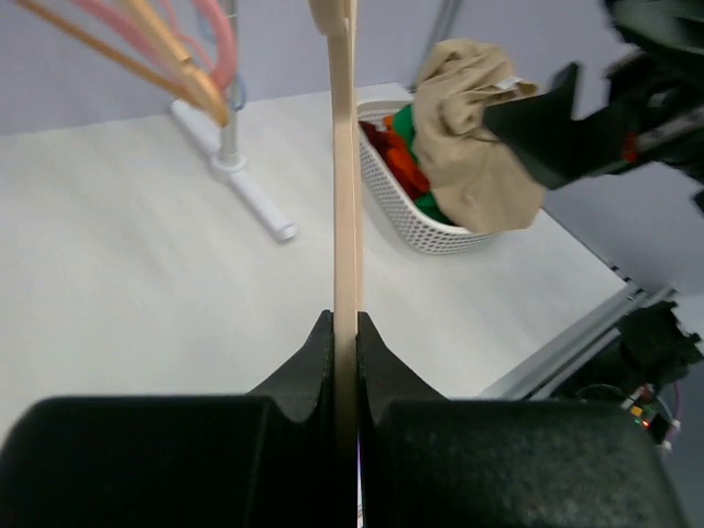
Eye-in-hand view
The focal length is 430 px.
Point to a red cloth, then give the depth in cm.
(391, 154), 69.2 cm
